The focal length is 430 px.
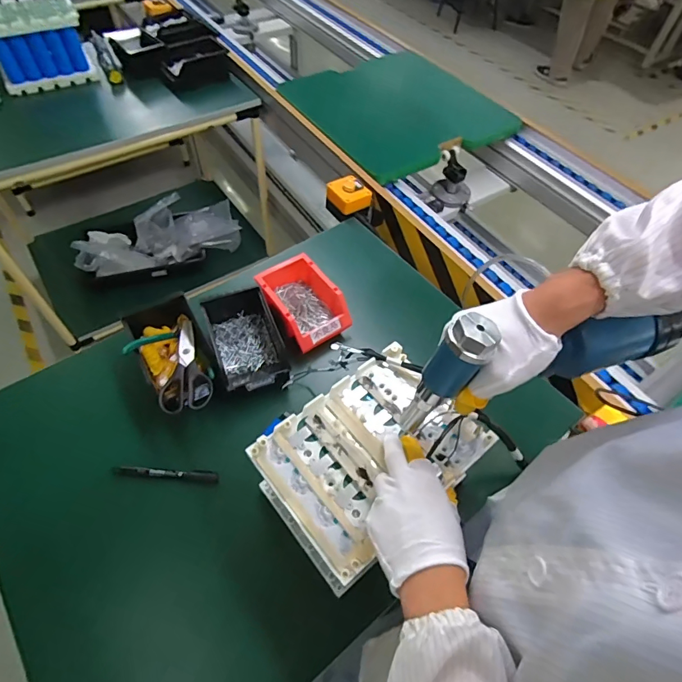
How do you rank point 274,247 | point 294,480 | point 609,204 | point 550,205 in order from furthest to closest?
point 274,247 > point 550,205 > point 609,204 > point 294,480

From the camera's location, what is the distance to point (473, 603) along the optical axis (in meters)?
0.355

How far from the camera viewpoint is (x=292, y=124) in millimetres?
1234

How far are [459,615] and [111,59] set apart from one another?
1.776 m

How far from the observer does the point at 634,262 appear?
1.094 ft

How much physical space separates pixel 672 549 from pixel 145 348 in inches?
26.50

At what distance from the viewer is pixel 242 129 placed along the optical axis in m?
1.829

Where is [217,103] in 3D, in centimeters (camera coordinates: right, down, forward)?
(-39.2, -75.6, 136.6)

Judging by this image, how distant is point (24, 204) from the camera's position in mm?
2238

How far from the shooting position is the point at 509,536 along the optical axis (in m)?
0.359

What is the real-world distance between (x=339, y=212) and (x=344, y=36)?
1.227 meters

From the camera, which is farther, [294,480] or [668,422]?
[294,480]

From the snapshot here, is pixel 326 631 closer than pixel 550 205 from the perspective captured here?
Yes

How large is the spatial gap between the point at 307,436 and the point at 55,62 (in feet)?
4.955

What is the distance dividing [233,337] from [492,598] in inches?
22.17

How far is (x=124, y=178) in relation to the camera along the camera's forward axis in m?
2.504

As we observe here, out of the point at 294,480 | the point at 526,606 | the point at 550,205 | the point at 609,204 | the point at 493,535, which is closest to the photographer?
the point at 526,606

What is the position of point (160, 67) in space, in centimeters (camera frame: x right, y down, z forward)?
(-58.4, -88.8, 139.4)

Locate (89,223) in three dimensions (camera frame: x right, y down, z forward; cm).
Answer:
(-109.1, -51.0, 186.2)

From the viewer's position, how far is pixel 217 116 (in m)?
1.342

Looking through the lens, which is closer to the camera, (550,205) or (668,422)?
(668,422)

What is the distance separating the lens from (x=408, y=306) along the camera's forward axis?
88.5cm

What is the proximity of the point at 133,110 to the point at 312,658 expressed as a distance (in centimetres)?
152.3
